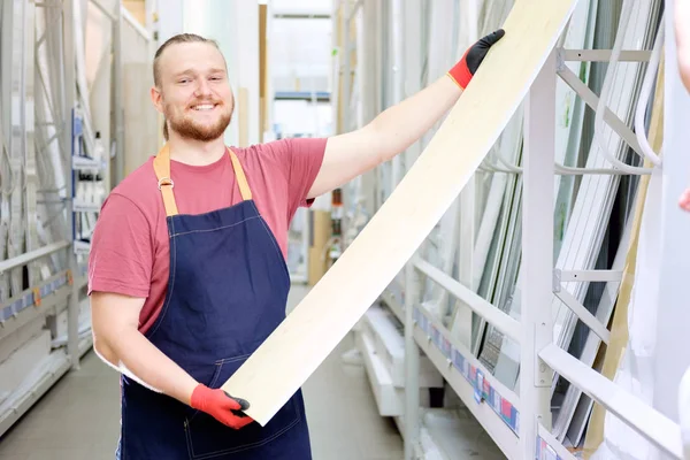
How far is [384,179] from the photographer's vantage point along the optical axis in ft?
15.2

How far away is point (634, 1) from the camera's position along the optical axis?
1.56 metres

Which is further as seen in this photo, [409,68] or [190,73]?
[409,68]

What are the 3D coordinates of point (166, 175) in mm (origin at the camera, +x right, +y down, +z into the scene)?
(-450, -137, 1779)

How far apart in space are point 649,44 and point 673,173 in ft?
1.68

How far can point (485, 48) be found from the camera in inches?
65.3

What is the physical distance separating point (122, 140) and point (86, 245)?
1.75 metres

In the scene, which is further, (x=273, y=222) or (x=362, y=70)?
(x=362, y=70)

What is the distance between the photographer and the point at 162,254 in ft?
5.60

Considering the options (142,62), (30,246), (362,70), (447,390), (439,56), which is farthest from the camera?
(142,62)

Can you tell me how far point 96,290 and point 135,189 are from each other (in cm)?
27

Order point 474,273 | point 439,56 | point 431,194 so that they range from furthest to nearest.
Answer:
1. point 439,56
2. point 474,273
3. point 431,194

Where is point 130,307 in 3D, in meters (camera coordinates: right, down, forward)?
(-0.50, 0.18, 1.65)

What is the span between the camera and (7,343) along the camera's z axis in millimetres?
4113

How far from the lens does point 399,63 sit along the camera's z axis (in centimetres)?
380

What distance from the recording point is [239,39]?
3.76 m

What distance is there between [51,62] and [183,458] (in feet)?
13.0

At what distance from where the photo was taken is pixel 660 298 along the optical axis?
1267 millimetres

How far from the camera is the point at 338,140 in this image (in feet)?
6.60

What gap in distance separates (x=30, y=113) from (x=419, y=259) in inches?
100

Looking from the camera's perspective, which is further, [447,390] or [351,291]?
[447,390]

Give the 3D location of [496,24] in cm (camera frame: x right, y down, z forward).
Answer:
(52, -70, 241)

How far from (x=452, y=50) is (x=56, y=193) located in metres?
3.36
